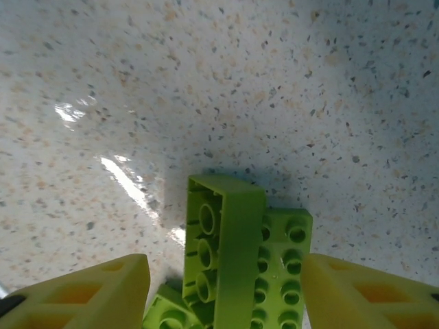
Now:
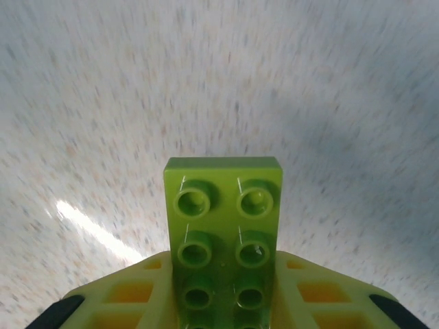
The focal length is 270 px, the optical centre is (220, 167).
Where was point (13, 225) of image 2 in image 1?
[72, 105]
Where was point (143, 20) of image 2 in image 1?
out of view
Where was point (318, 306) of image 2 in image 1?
on the gripper
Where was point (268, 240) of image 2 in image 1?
on the gripper
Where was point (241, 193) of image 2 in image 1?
moved
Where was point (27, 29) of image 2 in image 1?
out of view
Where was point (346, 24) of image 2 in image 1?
out of view
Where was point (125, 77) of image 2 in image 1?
out of view
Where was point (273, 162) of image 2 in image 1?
moved
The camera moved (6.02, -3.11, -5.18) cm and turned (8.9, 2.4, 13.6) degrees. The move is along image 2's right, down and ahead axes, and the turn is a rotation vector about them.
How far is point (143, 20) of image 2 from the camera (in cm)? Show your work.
In image 1: out of view, so can't triangulate
Estimated depth ≈ 17.9 cm
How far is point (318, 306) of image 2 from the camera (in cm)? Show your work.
In image 1: it moves with the camera, so can't triangulate
Estimated depth ≈ 5.8 cm
